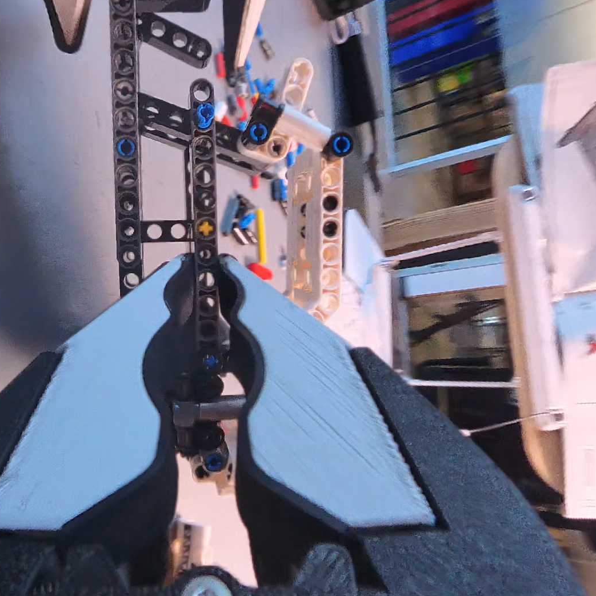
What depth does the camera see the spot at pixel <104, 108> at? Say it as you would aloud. Two hundred three millimetres.
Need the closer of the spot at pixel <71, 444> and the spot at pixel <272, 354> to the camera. The spot at pixel <71, 444>.
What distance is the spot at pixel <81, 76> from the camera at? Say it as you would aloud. One hundred ninety-two millimetres.
